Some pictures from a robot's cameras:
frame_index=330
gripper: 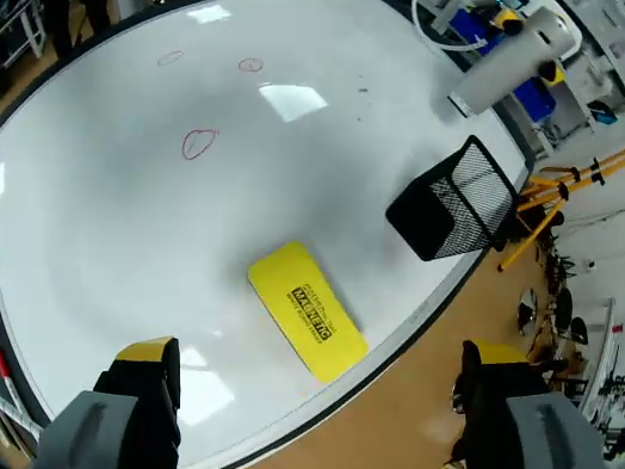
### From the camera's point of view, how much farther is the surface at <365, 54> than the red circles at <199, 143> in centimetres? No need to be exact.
9 cm.

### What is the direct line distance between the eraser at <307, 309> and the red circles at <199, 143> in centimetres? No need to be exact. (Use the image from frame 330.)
18 cm.

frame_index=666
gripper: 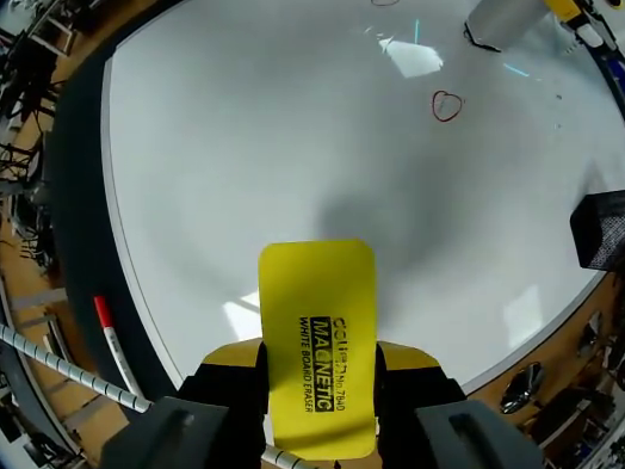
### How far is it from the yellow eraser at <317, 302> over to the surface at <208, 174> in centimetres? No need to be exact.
16 cm.

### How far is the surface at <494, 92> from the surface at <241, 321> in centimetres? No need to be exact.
33 cm.

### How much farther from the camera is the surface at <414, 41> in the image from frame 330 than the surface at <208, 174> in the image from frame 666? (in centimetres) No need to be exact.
17 cm.

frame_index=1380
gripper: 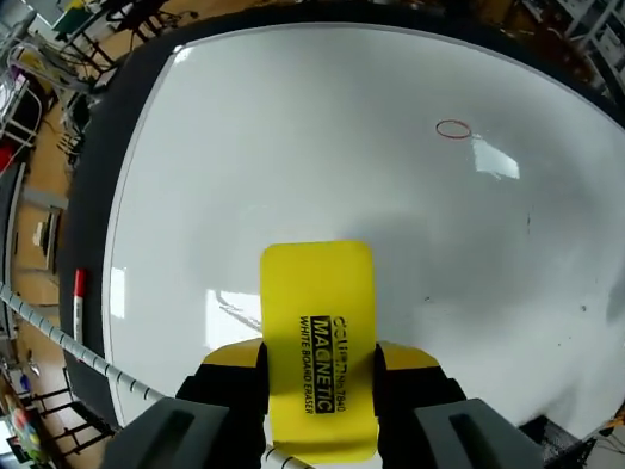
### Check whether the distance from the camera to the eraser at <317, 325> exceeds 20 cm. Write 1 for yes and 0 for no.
0

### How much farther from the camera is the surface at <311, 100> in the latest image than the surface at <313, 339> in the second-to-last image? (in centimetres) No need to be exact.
13 cm.

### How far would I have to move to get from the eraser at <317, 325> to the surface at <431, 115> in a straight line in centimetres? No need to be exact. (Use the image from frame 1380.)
21 cm.

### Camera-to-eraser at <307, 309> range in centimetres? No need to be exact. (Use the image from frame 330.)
18 cm.

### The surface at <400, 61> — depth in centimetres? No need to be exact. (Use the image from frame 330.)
33 cm.

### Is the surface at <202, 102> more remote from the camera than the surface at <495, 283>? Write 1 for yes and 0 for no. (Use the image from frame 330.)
0

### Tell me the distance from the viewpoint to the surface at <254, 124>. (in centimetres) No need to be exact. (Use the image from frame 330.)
23 cm.

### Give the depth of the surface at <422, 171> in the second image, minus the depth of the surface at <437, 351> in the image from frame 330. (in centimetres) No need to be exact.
-90 cm.

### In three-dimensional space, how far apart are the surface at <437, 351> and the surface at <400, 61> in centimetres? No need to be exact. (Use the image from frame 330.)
127 cm.

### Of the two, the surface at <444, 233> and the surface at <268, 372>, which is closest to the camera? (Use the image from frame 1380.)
The surface at <268, 372>.

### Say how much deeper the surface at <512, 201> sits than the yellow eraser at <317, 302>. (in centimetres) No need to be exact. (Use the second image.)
8 cm.

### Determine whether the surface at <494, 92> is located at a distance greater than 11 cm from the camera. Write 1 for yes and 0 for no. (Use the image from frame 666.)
1

